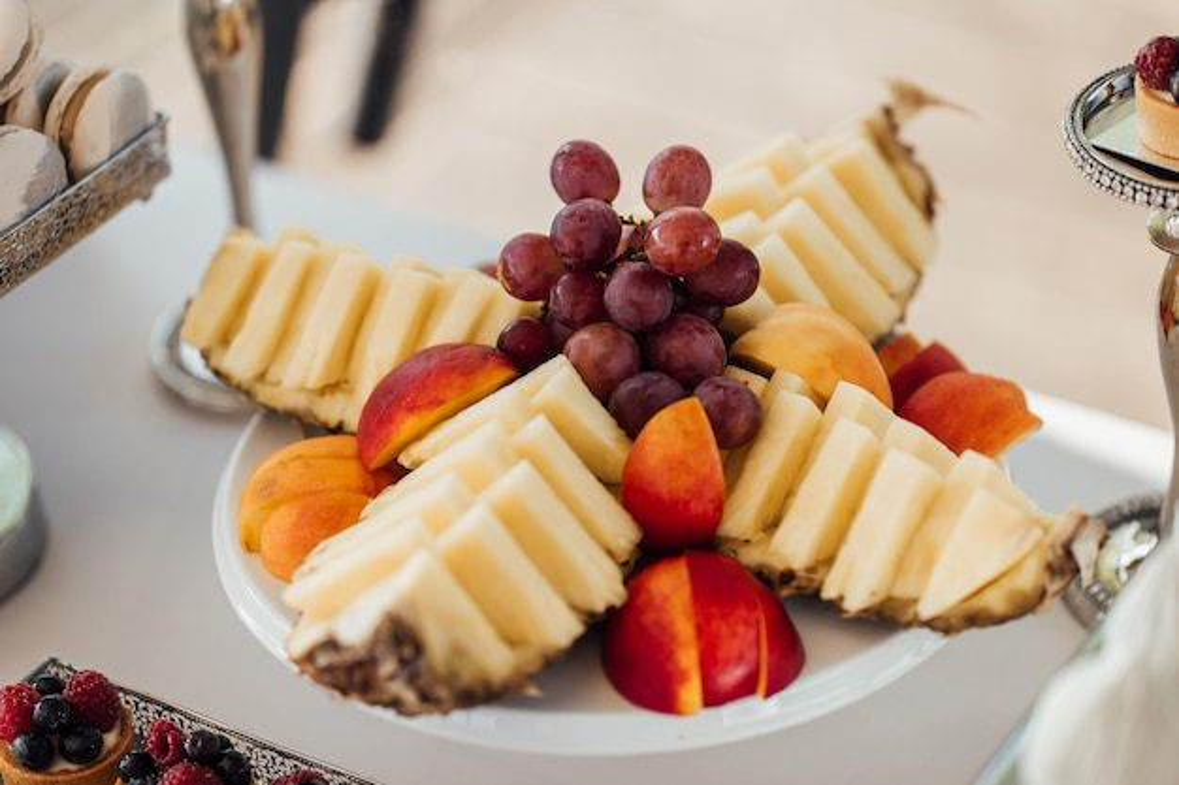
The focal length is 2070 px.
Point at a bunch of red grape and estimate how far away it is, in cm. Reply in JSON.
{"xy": [635, 290], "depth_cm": 75.7}
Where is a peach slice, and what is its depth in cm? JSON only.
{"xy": [699, 637], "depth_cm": 70.5}
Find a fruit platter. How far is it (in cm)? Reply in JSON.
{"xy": [626, 454], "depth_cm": 75.5}
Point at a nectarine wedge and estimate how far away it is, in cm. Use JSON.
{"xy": [426, 396], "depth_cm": 77.2}
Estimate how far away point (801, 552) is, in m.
0.729
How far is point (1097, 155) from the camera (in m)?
0.776
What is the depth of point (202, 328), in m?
0.867
